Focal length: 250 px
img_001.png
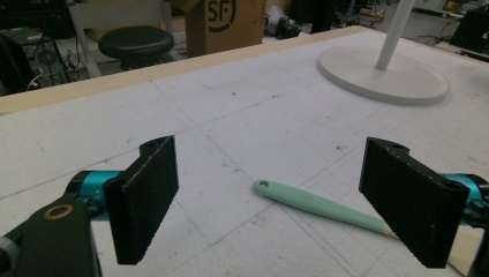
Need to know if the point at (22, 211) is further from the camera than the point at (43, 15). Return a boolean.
False

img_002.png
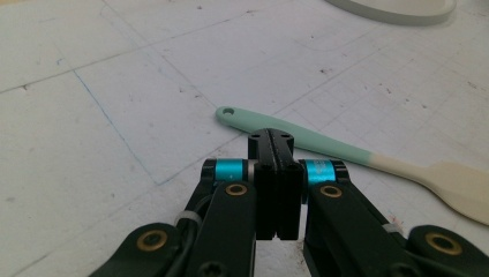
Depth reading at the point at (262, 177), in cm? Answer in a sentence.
The camera is 7.6 centimeters from the point at (262, 177).

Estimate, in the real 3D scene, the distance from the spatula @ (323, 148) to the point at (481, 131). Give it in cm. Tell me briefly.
About 14.0 centimeters.

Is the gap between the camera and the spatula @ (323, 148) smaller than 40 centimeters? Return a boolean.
True

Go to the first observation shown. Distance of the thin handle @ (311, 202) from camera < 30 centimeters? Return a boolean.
True

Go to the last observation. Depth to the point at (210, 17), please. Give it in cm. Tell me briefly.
26.2 centimeters or so.

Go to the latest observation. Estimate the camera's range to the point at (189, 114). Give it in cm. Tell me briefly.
17.4 centimeters, roughly.

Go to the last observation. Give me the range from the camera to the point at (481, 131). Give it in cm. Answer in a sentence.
It's about 19.7 centimeters away.

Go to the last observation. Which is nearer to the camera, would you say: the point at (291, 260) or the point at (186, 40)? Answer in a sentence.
The point at (291, 260) sits closer.

